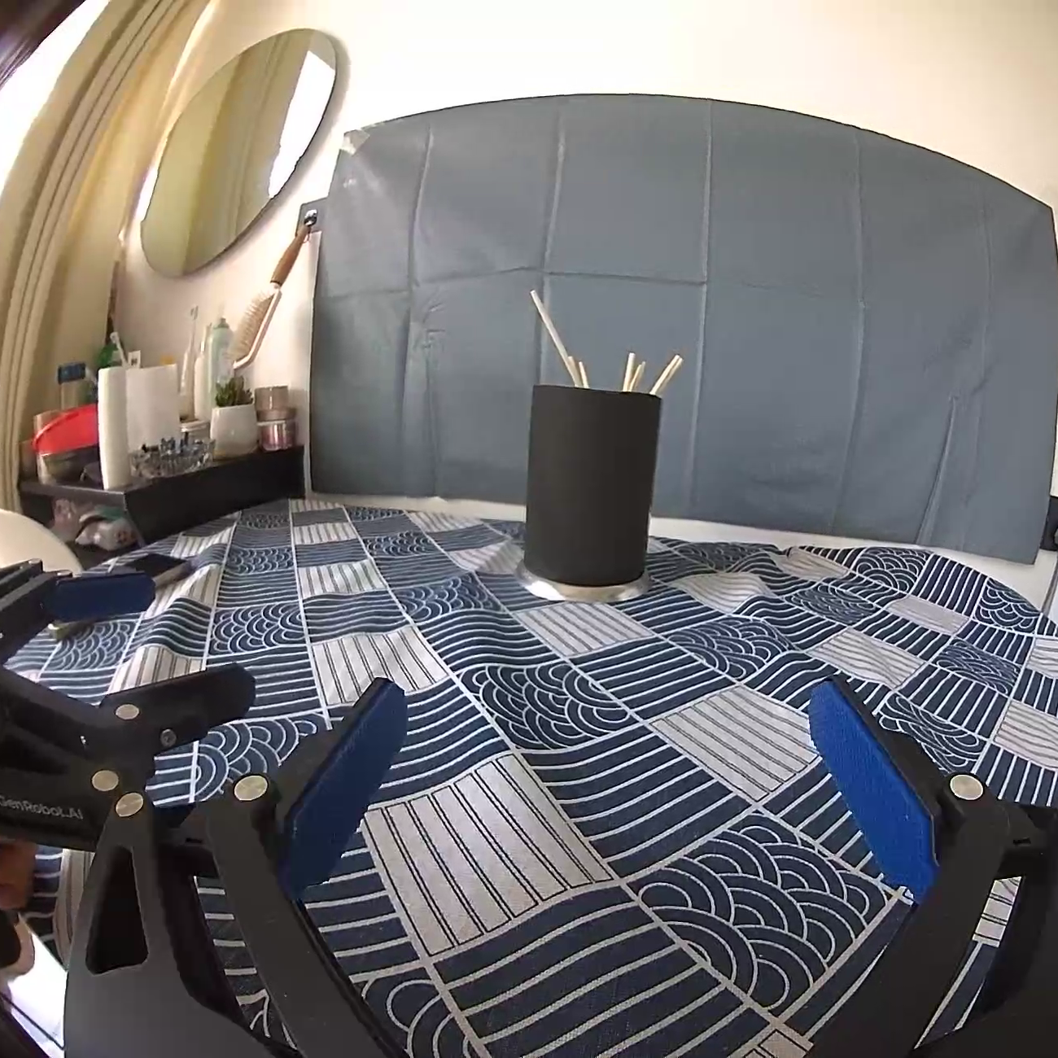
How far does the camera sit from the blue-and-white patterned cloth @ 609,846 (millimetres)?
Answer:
162 mm, roughly.
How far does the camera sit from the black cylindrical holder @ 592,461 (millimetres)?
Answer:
360 mm, roughly.
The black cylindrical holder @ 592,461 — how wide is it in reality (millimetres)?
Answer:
I'd say 97 mm.
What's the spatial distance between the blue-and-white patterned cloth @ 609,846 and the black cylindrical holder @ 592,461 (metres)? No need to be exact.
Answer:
Just about 0.26 m.
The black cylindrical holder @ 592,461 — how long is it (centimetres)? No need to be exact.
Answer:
I make the black cylindrical holder @ 592,461 about 16 cm.
